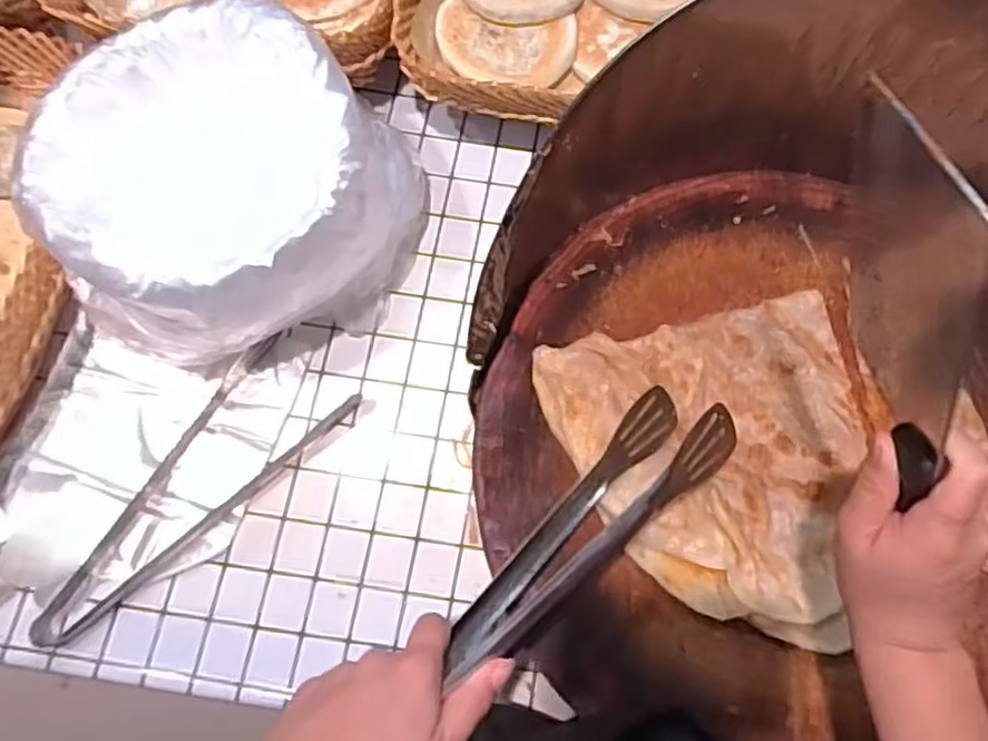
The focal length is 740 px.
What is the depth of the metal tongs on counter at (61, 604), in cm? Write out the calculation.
Endpoints: (42, 650), (356, 394)
Physical span: about 31.8 cm
Span in pixels = sqrt((356 - 42)^2 + (650 - 394)^2) = 405 px
Distance from the camera = focal length * physical span / span in pixels = 740 * 31.8 / 405 = 58.1 cm
